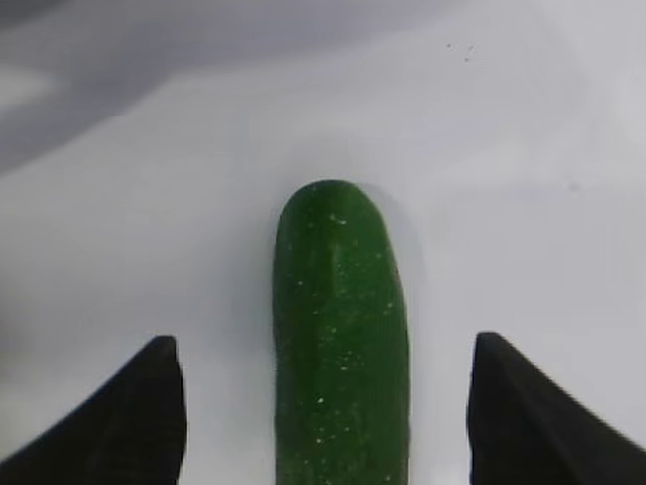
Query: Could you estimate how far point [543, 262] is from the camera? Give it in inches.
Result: About 11.7 in.
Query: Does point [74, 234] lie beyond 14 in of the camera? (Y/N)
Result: N.
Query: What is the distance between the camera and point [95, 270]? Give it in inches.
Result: About 9.8 in.
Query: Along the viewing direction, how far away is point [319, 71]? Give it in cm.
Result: About 28.8 cm.
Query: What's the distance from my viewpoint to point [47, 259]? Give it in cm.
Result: About 24.5 cm.
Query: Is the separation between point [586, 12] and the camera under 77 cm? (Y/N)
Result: Y.
